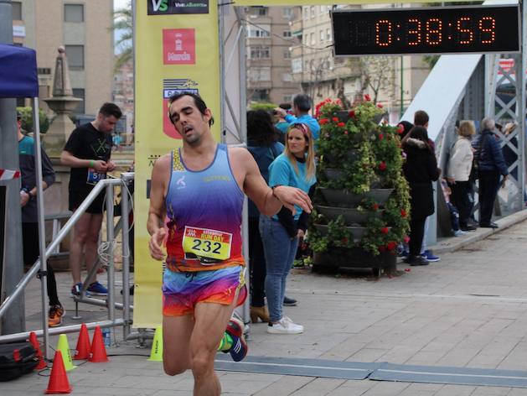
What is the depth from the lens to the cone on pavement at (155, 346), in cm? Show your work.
Edges: (158, 325), (156, 361)
Physical size across the line of sight ≈ 29.9 cm
Apparent size = sqrt((158 - 156)^2 + (361 - 325)^2) = 36 px
Focal length ≈ 940 px
Depth = focal length * physical size / apparent size = 940 * 29.9 / 36 = 780.7 cm
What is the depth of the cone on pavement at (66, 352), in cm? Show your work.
Edges: (59, 334), (70, 371)
Physical size across the line of sight ≈ 29.6 cm
Apparent size = sqrt((70 - 59)^2 + (371 - 334)^2) = 39 px
Depth = focal length * physical size / apparent size = 940 * 29.6 / 39 = 713.4 cm
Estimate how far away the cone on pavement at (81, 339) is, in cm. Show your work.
Edges: (85, 324), (77, 360)
Physical size across the line of sight ≈ 30.8 cm
Apparent size = sqrt((85 - 77)^2 + (360 - 324)^2) = 37 px
Depth = focal length * physical size / apparent size = 940 * 30.8 / 37 = 782.5 cm
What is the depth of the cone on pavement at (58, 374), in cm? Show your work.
Edges: (58, 349), (47, 394)
Physical size across the line of sight ≈ 33.1 cm
Apparent size = sqrt((58 - 47)^2 + (394 - 349)^2) = 46 px
Depth = focal length * physical size / apparent size = 940 * 33.1 / 46 = 676.4 cm
